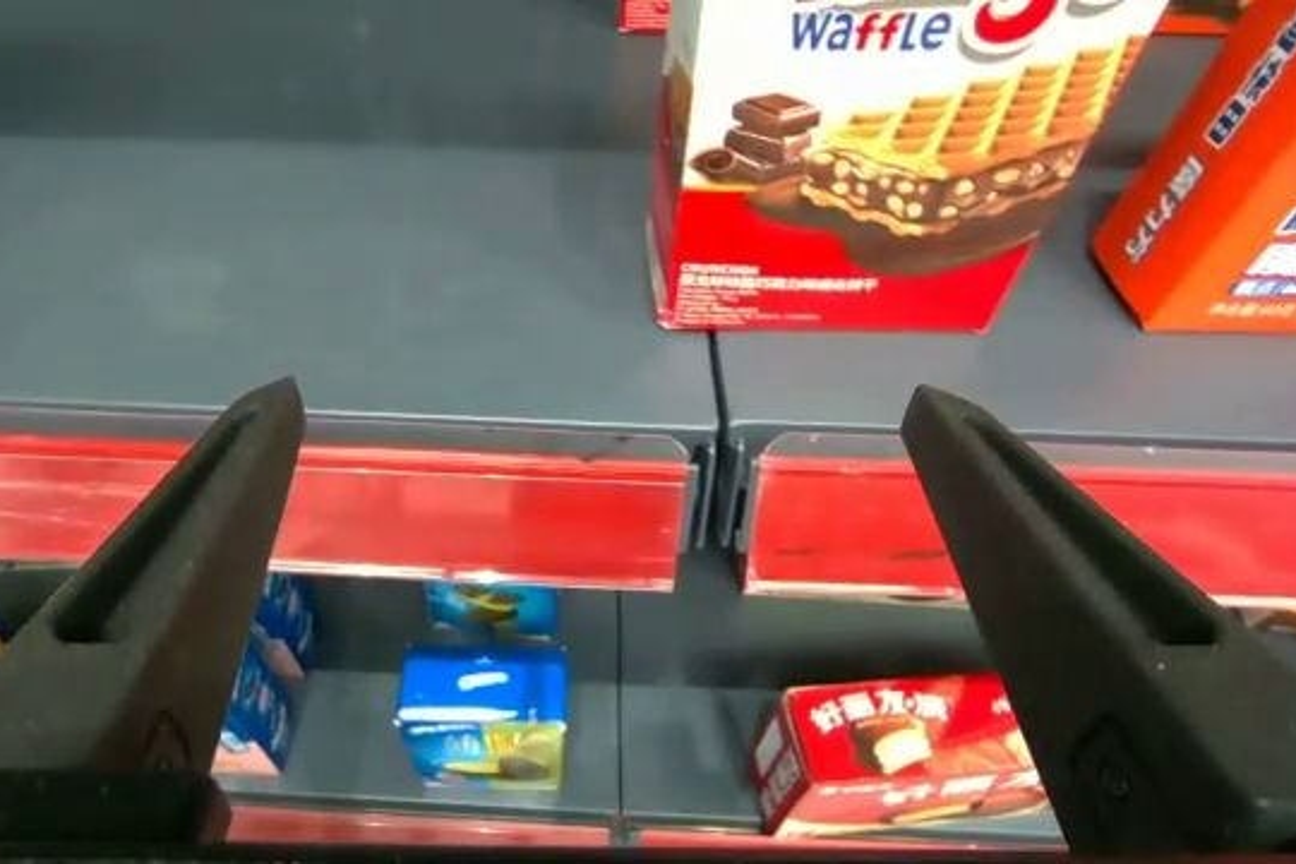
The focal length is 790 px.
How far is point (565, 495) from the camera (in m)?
0.20
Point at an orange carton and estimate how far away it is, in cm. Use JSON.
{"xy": [1210, 238], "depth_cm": 20.0}
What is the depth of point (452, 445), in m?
0.20
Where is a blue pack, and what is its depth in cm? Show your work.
Pixel: (486, 694)
Endpoints: (397, 717), (565, 717)
Apparent size = 565 - 397 = 168 px
True size ≈ 9.2 cm
Distance from the camera = focal length · true size / apparent size = 790 · 9.2 / 168 = 43.3 cm
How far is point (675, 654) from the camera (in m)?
0.58
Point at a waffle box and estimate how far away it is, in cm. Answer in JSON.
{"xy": [879, 123], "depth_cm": 17.4}
